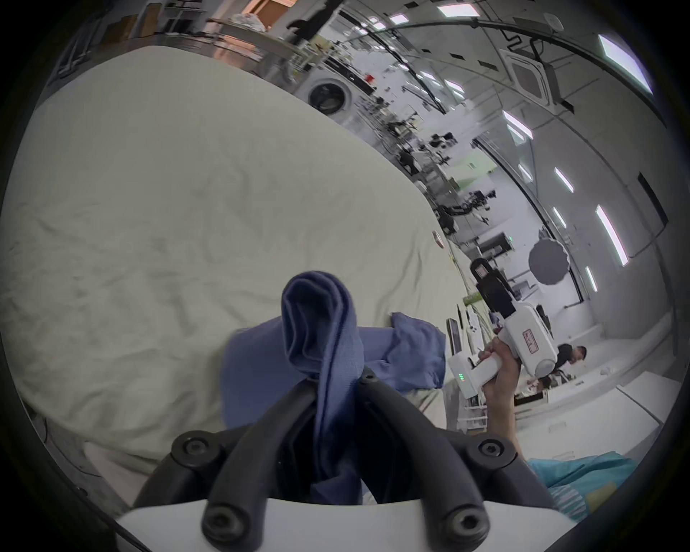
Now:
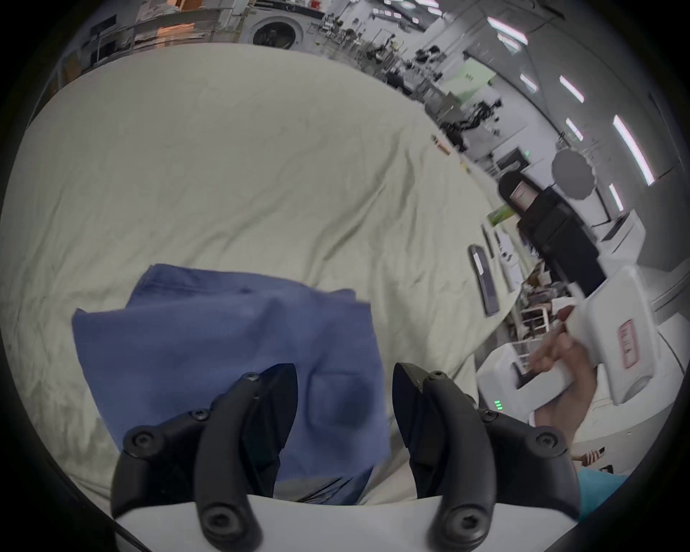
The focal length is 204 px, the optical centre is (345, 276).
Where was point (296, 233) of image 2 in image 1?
[372, 298]
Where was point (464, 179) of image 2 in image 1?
[451, 269]
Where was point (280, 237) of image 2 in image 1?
[366, 298]
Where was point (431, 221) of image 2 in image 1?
[427, 300]
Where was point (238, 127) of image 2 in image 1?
[341, 219]
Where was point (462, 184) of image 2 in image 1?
[448, 274]
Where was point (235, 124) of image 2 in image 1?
[339, 215]
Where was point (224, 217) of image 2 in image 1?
[344, 281]
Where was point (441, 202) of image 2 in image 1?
[433, 288]
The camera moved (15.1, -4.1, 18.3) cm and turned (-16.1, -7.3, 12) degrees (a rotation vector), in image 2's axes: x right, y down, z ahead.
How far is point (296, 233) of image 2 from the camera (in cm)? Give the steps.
Same point in image 1: (372, 298)
Lens distortion: small
Corrected for the turn = (372, 298) rotated by (16.1, 7.3, -12) degrees = (398, 231)
Disparity in x = 398 - 296 = 102 px
Pixels from centre = 398 - 345 = 53 px
Depth = (focal length × move right - pixels from centre × move ahead) / disparity = (204 × 15.1 - 53 × 18.3) / 102 = (3080.4 - 969.9) / 102 = 2110.5 / 102 = 20.7 cm
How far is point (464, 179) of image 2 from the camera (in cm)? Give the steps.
Same point in image 1: (451, 269)
Lens distortion: too large to triangulate
Estimated depth ≈ 60.8 cm
